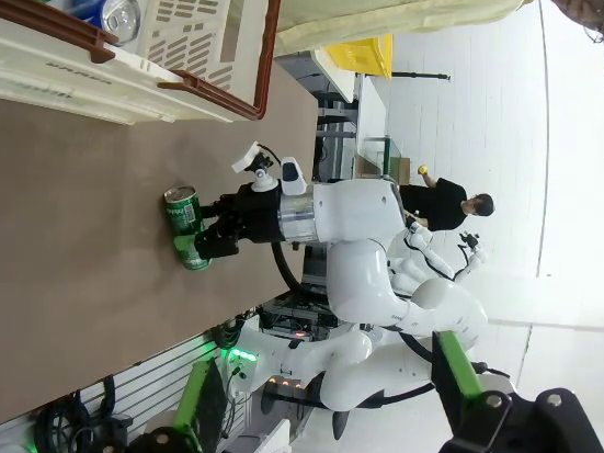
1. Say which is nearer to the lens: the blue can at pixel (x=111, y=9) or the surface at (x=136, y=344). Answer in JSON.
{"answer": "blue can at pixel (x=111, y=9)"}
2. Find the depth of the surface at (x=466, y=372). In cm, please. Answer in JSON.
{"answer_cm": 11.2}
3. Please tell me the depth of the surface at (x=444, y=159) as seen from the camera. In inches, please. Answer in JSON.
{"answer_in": 173.0}
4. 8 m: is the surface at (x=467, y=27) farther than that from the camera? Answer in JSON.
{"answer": false}
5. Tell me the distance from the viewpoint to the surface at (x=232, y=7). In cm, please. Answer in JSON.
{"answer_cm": 43.9}
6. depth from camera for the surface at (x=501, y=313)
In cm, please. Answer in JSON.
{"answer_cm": 424.5}
